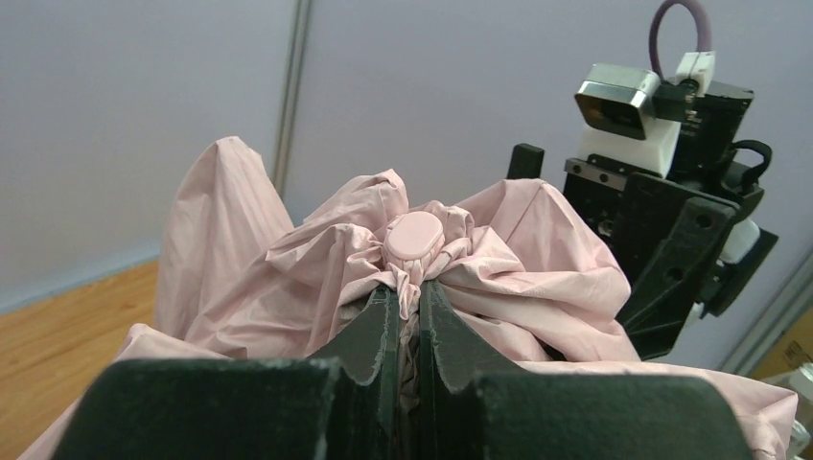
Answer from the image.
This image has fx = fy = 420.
width across the oval pink knob seen at (413,237) (centimeters) = 1.6
the oval pink knob seen at (413,237) depth (from camera) (centimeters) = 13.8
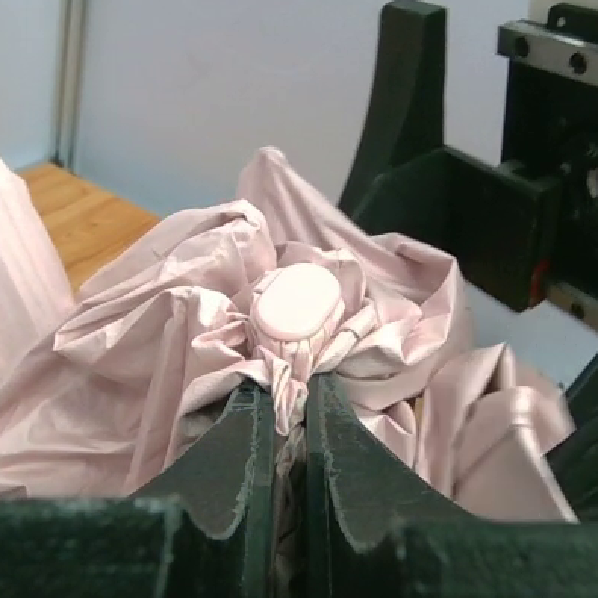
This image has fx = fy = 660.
the oval pink knob seen at (292,309) depth (from camera) (centimeters) = 13.5
